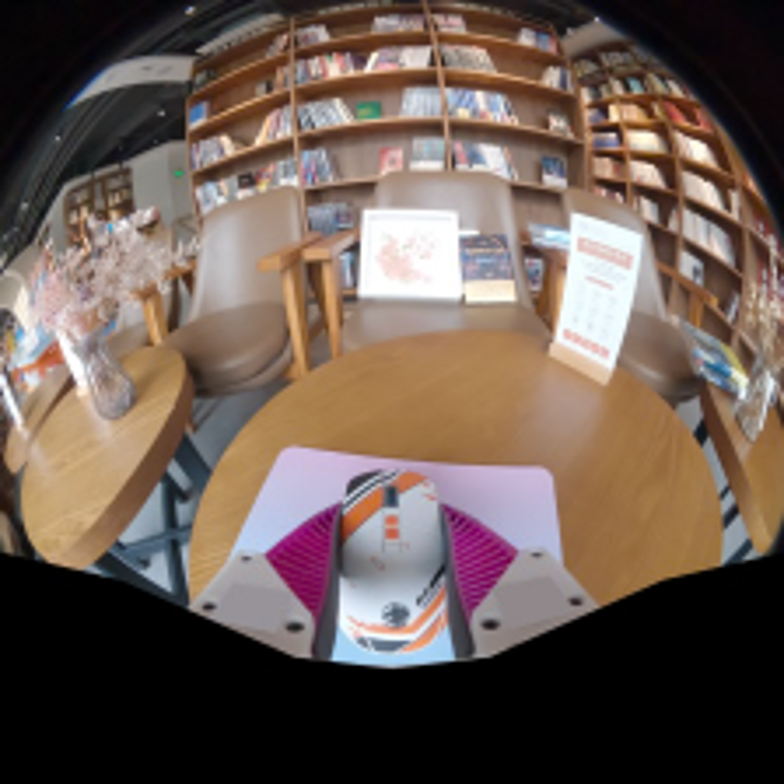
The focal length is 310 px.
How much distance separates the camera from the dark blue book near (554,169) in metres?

1.271 m

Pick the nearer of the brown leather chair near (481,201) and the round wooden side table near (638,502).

the round wooden side table

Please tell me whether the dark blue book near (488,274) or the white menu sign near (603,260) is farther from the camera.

the dark blue book

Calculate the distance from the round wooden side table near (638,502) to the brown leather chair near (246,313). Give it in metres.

1.038 m

